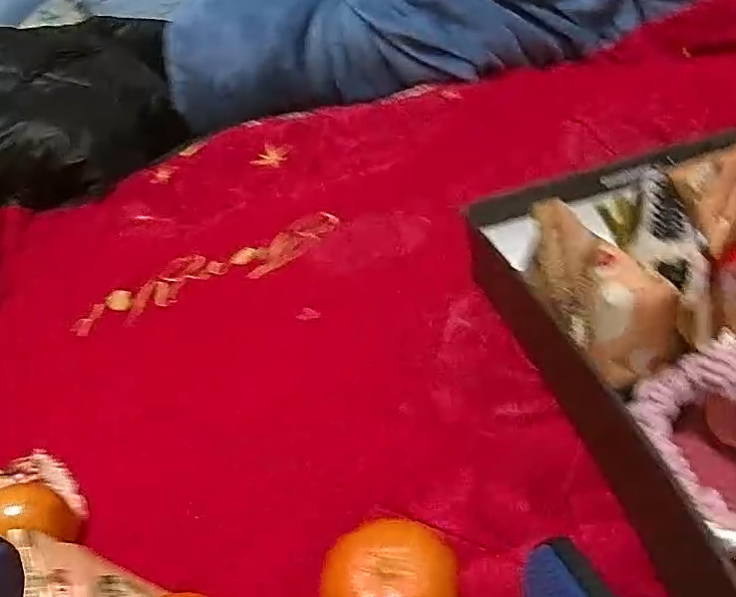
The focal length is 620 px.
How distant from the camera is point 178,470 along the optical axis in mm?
240

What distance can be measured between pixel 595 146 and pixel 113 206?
45.6 cm

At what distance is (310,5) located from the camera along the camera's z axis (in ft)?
2.072

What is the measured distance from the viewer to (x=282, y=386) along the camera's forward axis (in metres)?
0.272

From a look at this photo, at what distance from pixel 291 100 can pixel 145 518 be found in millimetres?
556

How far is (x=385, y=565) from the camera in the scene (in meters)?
0.154

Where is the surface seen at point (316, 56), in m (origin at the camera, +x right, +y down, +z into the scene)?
(-0.049, -0.269, 0.643)

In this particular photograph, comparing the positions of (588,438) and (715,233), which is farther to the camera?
(715,233)

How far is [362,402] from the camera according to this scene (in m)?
0.251

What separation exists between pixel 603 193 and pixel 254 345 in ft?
0.641

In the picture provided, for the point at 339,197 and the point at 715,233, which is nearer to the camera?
the point at 715,233

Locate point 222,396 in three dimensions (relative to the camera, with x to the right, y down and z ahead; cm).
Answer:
(-6.7, 4.5, 27.8)

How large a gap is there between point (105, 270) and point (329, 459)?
0.304 metres

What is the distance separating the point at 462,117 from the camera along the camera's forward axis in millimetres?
488

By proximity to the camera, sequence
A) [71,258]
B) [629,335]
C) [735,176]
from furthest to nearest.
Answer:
[71,258] > [735,176] > [629,335]

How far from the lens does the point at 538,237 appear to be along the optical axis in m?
0.233

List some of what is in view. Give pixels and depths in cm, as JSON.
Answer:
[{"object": "dark-rimmed tray", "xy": [601, 386], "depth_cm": 17.0}]

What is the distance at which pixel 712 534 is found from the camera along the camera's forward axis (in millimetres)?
118
